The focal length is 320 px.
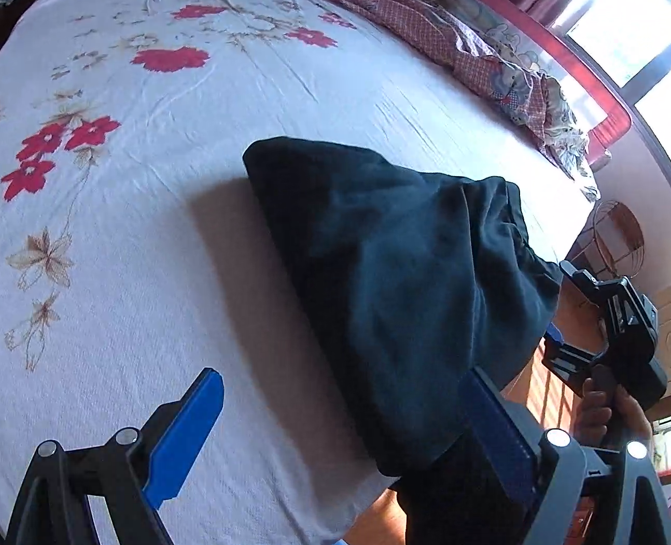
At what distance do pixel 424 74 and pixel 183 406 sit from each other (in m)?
0.785

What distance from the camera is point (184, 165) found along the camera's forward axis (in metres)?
0.241

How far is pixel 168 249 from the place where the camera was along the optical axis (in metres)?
0.203

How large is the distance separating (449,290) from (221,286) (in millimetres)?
168

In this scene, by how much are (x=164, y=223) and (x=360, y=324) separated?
6.25 inches

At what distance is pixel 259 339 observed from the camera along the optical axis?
8.13 inches

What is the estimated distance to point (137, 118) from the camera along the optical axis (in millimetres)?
243

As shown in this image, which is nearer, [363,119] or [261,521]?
[261,521]

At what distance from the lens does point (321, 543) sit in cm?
16.2

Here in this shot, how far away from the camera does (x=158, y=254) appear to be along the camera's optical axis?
19.8 cm

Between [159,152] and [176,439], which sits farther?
[159,152]

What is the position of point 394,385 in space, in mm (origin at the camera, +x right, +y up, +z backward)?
(37, -71, -191)

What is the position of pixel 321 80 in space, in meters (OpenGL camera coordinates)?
(-0.022, 0.282, -0.406)

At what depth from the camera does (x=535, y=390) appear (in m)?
1.184

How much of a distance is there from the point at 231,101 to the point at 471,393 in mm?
353

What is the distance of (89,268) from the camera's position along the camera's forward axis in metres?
0.170

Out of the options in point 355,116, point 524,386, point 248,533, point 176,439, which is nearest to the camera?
point 176,439

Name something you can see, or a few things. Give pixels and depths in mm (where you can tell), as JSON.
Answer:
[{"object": "wire basket", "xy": [618, 240]}, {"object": "pink checked blanket", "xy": [418, 7]}, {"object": "white flowered bed sheet", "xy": [143, 209], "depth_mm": 207}, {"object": "dark navy pants", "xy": [392, 271], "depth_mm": 223}]
